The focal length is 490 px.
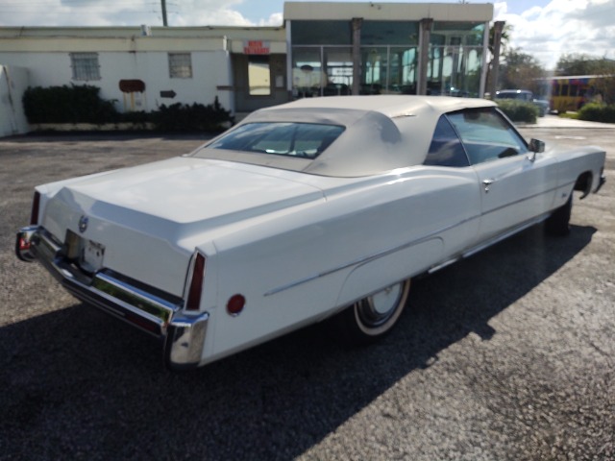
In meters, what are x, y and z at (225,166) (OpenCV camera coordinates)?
(-0.52, -0.41, 3.10)

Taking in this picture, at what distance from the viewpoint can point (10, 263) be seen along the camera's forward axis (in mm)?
4273

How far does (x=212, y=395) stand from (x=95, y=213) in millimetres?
1092

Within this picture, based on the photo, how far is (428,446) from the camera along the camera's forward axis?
212 cm

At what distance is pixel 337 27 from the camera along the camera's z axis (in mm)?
21609

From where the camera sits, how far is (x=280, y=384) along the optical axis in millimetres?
2557

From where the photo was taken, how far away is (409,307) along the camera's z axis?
11.3 ft

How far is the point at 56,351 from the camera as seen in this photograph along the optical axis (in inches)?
113

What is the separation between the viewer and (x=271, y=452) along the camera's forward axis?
2.08 m

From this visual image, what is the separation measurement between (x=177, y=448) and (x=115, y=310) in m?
0.68

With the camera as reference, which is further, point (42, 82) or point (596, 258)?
point (42, 82)

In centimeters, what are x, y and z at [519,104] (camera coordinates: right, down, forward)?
(1001, -597, 2295)

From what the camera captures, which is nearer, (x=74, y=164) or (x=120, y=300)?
(x=120, y=300)

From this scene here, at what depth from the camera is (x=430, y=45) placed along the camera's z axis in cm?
2211

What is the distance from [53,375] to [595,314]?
134 inches

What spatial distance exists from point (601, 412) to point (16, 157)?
13.1 m

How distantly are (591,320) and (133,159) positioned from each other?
10.4 metres

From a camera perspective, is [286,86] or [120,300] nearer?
[120,300]

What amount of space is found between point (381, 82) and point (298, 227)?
21.9m

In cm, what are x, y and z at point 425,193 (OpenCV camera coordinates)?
(69, -22, 286)

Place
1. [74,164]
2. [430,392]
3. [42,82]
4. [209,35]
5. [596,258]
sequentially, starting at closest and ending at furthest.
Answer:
1. [430,392]
2. [596,258]
3. [74,164]
4. [42,82]
5. [209,35]

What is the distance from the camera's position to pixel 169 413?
233 cm

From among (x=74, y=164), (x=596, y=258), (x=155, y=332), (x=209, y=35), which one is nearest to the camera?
(x=155, y=332)
